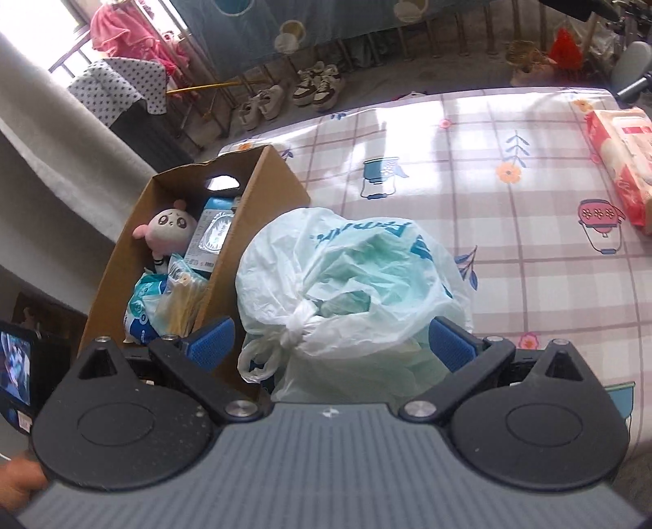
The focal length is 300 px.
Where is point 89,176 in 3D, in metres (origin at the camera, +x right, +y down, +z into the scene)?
(-0.788, -0.248, 0.740)

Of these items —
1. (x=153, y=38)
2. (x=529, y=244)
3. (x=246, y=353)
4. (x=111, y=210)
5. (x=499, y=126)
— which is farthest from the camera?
(x=153, y=38)

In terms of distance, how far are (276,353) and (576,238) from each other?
359mm

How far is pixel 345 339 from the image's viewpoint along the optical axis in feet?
0.610

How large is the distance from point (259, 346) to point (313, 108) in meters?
1.345

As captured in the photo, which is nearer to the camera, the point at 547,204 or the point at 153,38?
the point at 547,204

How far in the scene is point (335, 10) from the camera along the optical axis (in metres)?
1.036

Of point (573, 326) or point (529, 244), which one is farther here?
point (529, 244)

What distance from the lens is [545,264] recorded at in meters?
0.289

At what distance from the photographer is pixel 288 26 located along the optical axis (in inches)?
46.82

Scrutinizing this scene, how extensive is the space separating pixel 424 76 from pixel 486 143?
1.041 m

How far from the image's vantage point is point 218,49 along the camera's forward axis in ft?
4.511

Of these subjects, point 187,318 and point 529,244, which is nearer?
point 529,244

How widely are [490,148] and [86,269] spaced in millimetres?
1079

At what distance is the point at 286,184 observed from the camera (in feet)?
1.299

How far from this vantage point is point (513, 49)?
904 mm

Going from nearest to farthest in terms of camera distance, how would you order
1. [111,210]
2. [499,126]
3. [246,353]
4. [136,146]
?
[246,353], [499,126], [111,210], [136,146]

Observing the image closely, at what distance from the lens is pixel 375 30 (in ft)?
3.639

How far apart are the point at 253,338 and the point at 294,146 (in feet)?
1.342

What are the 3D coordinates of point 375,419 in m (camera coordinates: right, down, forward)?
(0.009, 0.034, 0.054)

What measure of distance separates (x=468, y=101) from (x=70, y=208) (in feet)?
3.302

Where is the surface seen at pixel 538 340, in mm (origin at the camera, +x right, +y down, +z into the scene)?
(221, 93, 258)

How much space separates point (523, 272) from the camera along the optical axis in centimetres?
29.6
